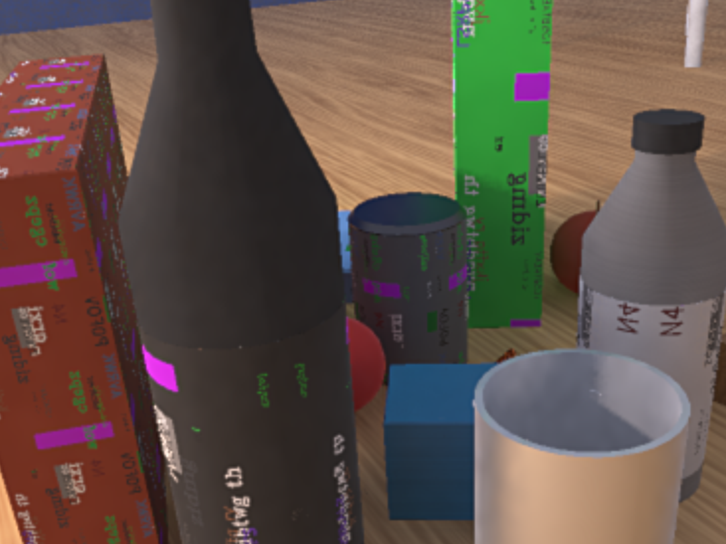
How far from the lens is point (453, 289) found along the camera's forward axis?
1.725ft

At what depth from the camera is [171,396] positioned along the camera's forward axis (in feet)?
0.976

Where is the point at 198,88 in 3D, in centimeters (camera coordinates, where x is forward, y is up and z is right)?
(26.8, 5.6, -5.0)

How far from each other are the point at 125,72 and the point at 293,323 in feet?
5.510

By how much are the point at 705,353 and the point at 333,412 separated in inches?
7.43

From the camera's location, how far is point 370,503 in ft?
1.435

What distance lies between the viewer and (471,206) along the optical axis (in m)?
0.584

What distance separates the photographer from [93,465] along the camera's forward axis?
1.127ft

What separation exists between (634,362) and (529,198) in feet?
0.842

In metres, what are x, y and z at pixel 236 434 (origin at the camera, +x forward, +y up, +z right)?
(0.293, -0.056, -0.044)

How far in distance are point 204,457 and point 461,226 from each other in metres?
0.264

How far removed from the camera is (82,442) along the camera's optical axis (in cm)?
33.9

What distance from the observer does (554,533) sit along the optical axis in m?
0.294

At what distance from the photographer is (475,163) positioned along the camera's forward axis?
57.3 centimetres
